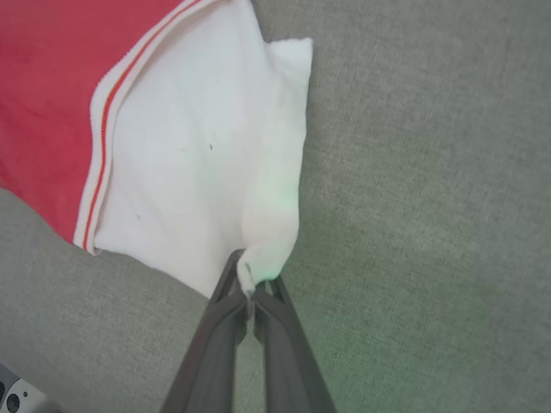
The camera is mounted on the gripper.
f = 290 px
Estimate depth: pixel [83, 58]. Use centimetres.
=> Around 15.3 centimetres.
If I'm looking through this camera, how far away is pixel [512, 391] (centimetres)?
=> Around 13.3 centimetres.
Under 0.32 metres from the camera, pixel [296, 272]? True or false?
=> True.
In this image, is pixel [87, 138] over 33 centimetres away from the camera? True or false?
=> False.
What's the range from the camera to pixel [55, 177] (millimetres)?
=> Around 151 millimetres.
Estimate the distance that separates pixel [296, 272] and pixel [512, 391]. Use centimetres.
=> Around 10.6 centimetres.
